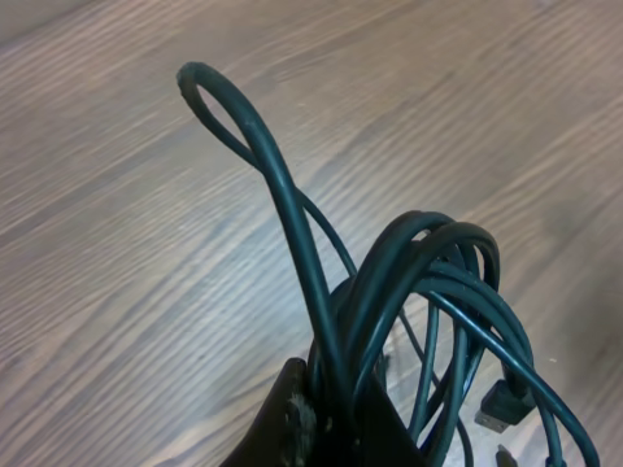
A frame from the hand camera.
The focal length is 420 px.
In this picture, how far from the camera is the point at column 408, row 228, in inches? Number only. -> 4.0
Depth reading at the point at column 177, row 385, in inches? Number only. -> 12.7
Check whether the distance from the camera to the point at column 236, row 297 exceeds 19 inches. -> no
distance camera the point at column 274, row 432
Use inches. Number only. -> 2.5
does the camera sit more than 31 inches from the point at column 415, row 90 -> no
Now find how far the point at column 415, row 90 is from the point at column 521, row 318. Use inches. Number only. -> 9.2
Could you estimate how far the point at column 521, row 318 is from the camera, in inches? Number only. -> 13.7
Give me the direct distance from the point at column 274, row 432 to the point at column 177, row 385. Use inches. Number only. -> 11.5
